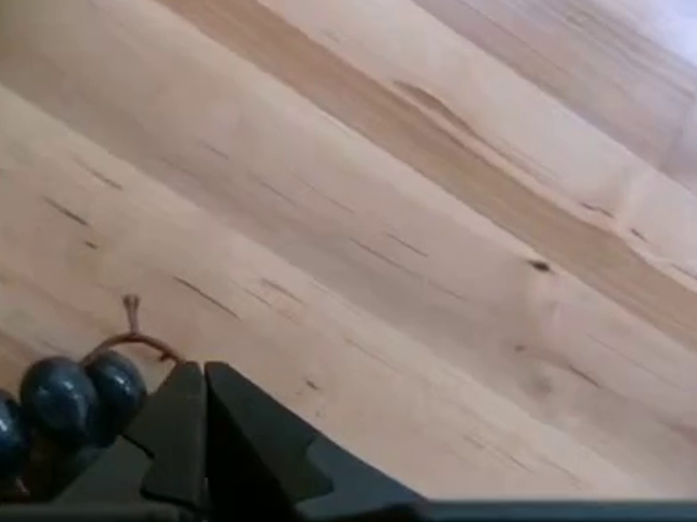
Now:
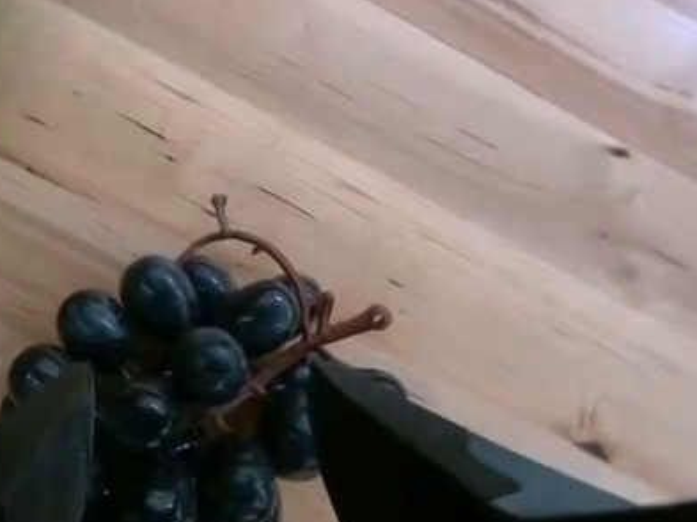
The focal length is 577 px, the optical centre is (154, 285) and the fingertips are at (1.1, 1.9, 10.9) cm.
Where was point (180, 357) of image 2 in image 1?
[70, 471]
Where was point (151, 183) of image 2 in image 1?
[69, 270]
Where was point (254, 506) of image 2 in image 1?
out of view
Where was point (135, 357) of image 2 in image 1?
[30, 460]
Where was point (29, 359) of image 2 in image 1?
out of view
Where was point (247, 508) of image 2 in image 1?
out of view
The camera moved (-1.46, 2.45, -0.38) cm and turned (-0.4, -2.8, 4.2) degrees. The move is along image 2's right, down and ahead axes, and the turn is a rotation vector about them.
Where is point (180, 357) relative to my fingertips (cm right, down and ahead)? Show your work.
Match in image 1: (70, 471)
Lens distortion: small
Without the rotation = (70, 471) rotated by (0.4, 2.8, -4.2) degrees = (112, 470)
Disparity in y = 470 − 357 = 113 px
Pixels from centre = 470 − 285 = 185 px
Depth = (focal length × move down − pixels from centre × move ahead) / disparity = (577 × 2.45 − 185 × (-0.38)) / 113 = (1413.65 − (-70.3)) / 113 = 1483.95 / 113 = 13.1 cm
Right of the camera = (x − centre x) × depth / focal length = (180 − 154) × 13.1 / 577 = 0.6 cm
Down from the camera = (y − centre y) × depth / focal length = (357 − 285) × 13.1 / 577 = 1.6 cm
From the fingertips = (right, down, depth) − fingertips = (0.6, 1.6, 13.1) − (1.1, 1.9, 10.9) = (-0.5, -0.3, 2.2) cm
Would closing now pinch that exact spot? no
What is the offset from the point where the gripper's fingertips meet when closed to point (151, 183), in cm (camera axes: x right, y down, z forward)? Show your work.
Match in image 1: (69, 270)
Lens distortion: small
Without the rotation = (69, 270) rotated by (0.4, 2.8, -4.2) degrees = (97, 271)
Disparity in y = 271 − 183 = 88 px
Pixels from centre = 271 − 285 = -14 px
Depth = (focal length × move down − pixels from centre × move ahead) / disparity = (577 × 2.45 − (-14) × (-0.38)) / 88 = (1413.65 − 5.32) / 88 = 1408.33 / 88 = 16.0 cm
Right of the camera = (x − centre x) × depth / focal length = (151 − 154) × 16.0 / 577 = -0.1 cm
Down from the camera = (y − centre y) × depth / focal length = (183 − 285) × 16.0 / 577 = -2.8 cm
From the fingertips = (right, down, depth) − fingertips = (-0.1, -2.8, 16.0) − (1.1, 1.9, 10.9) = (-1.2, -4.7, 5.1) cm
Would closing now pinch that exact spot? no
